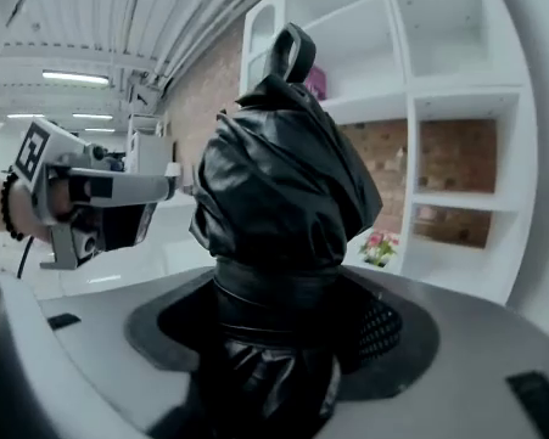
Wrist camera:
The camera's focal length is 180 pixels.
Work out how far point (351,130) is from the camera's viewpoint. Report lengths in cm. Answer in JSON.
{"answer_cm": 74.5}
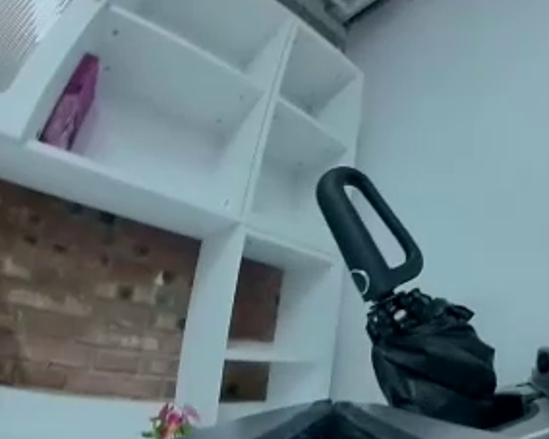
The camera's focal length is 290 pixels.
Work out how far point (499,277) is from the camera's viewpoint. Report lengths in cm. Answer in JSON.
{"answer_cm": 53.7}
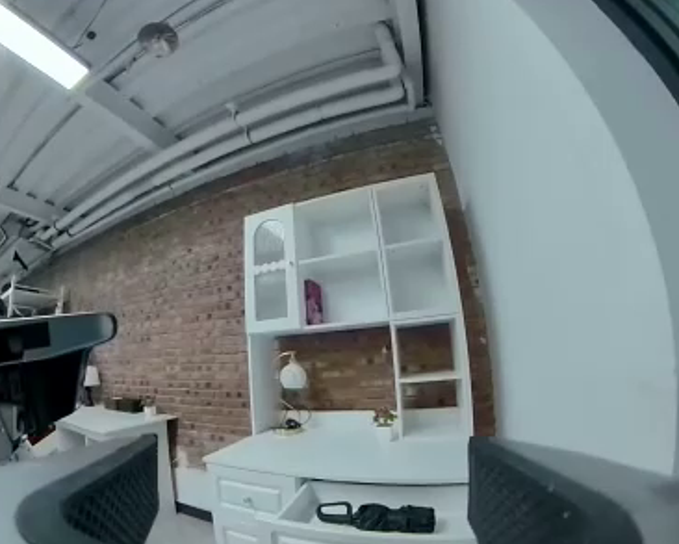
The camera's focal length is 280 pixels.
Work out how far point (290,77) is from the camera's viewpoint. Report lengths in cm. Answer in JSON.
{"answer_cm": 176.7}
